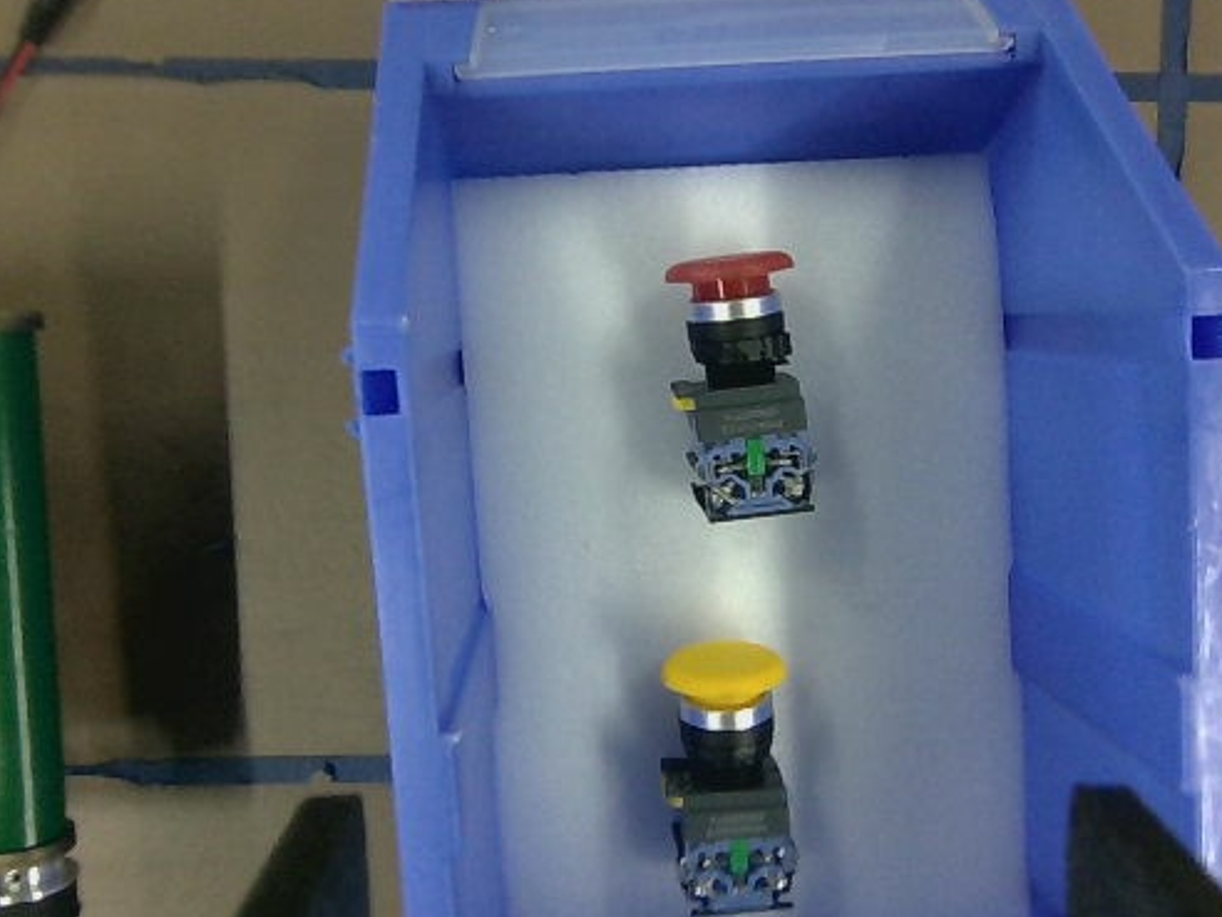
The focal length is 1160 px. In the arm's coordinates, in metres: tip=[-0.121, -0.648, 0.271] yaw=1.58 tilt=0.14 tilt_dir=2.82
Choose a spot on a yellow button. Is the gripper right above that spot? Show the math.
Yellow button: pixel (724, 674)
Spot straight below the gripper: (635, 583)
Error right in the image: about 0.027 m
Error up in the image: about -0.026 m
Image right, in the arm's axes = (cos(yaw), sin(yaw)) = (cos(1.58), sin(1.58)) = (-0.009, 1.000)
Image up, in the arm's axes = (-sin(yaw), cos(yaw)) = (-1.000, -0.009)
Move = error right * image right + error up * image up = 0.027 * (-0.009, 1.000) + (-0.026) * (-1.000, -0.009) = (0.026, 0.027) m
Goal = tip + move = (-0.121, -0.648) + (0.026, 0.027) = (-0.095, -0.621) m
Distance to move = sqrt(0.026^2 + 0.027^2) = 0.037 m
Lined up (within 0.02 m)? 0.037 >= 0.02, so no
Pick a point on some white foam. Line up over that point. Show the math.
White foam: pixel (878, 592)
Spot straight below the gripper: (635, 583)
Error right in the image: about 0.083 m
Error up in the image: about -0.005 m
Image right, in the arm's axes = (cos(yaw), sin(yaw)) = (cos(1.58), sin(1.58)) = (-0.009, 1.000)
Image up, in the arm's axes = (-sin(yaw), cos(yaw)) = (-1.000, -0.009)
Move = error right * image right + error up * image up = 0.083 * (-0.009, 1.000) + (-0.005) * (-1.000, -0.009) = (0.004, 0.083) m
Goal = tip + move = (-0.121, -0.648) + (0.004, 0.083) = (-0.117, -0.565) m
Distance to move = sqrt(0.004^2 + 0.083^2) = 0.083 m
Lined up before the move (within 0.02 m)? 0.083 >= 0.02, so no
